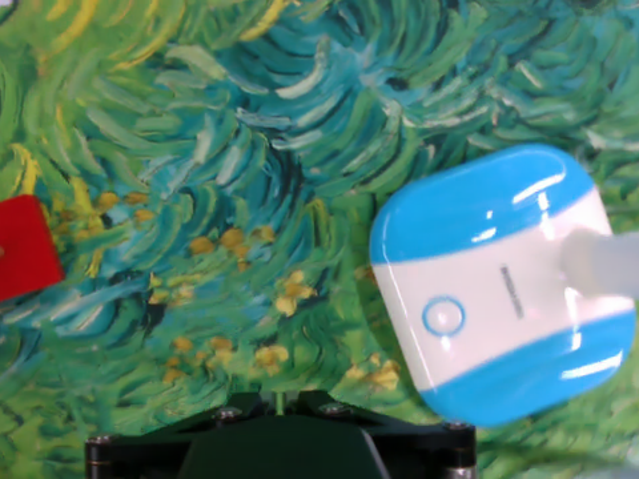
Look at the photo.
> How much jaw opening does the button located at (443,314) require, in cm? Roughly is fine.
Probably around 3 cm.
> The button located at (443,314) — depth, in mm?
Close to 386 mm.
